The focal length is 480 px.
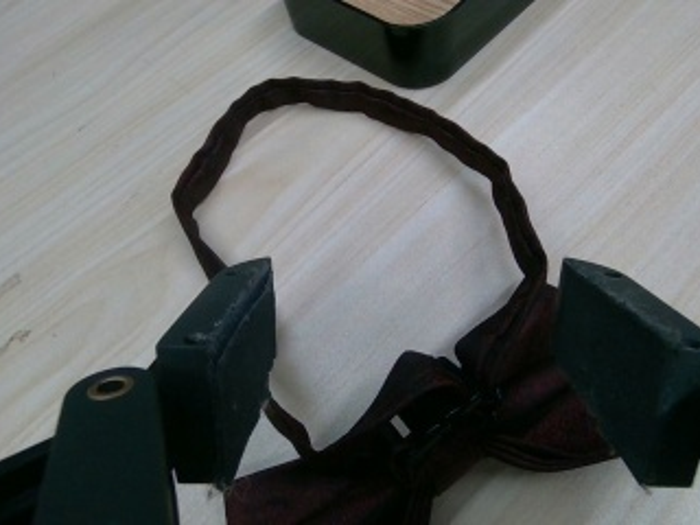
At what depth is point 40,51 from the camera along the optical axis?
0.884 ft

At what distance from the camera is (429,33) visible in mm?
178

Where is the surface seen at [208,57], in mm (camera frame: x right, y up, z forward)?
(-69, 101, 238)

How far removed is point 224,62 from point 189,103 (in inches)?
1.14

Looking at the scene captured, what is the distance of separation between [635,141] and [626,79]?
32 millimetres

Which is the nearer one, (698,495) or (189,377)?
(189,377)

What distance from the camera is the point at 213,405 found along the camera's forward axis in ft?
0.234

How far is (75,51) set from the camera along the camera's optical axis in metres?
0.263

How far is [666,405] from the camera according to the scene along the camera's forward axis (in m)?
0.066

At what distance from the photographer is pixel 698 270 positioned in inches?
5.58

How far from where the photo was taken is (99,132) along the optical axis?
227 mm

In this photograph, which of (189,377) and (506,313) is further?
(506,313)

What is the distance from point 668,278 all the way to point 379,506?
4.35 inches

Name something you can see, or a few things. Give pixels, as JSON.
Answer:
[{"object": "dark brown bow tie", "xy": [436, 438]}]

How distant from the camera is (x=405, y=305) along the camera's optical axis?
0.156 meters

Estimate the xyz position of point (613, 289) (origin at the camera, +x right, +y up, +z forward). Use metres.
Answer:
(0.046, -0.005, 0.079)

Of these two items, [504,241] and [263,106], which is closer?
[504,241]

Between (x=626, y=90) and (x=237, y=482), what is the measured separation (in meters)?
0.194
